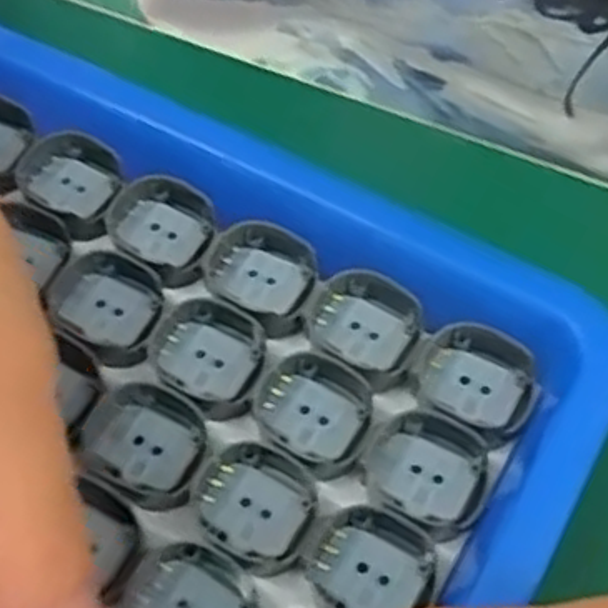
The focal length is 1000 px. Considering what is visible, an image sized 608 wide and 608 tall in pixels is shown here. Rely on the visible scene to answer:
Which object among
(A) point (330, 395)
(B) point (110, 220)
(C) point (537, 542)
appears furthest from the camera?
(B) point (110, 220)

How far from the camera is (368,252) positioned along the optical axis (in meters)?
0.249

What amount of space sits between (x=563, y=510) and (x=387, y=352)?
0.057 m

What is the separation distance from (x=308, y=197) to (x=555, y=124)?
0.259 feet

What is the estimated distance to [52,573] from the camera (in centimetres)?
16.5

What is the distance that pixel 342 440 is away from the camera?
23.2cm

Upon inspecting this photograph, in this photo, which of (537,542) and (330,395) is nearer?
(537,542)

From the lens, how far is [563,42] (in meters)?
0.265

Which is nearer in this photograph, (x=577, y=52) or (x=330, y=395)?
(x=330, y=395)

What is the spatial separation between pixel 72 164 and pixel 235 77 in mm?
74

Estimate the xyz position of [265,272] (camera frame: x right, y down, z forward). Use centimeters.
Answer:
(-1.0, -0.8, 25.4)

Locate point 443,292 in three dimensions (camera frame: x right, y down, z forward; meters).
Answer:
(0.034, -0.003, 0.243)

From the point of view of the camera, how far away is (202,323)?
248mm

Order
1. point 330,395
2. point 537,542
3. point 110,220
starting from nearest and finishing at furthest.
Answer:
point 537,542, point 330,395, point 110,220

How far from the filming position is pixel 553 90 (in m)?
0.277

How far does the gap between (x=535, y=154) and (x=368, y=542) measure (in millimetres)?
134

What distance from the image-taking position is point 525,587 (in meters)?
0.201

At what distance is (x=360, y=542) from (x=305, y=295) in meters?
0.064

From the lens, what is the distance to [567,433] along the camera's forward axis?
216 mm

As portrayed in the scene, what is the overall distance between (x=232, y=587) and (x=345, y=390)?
52mm

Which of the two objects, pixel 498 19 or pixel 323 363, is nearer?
pixel 323 363

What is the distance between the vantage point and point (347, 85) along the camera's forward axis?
12.42 inches

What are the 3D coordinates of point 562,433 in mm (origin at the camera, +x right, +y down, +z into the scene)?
(56, 28, 217)
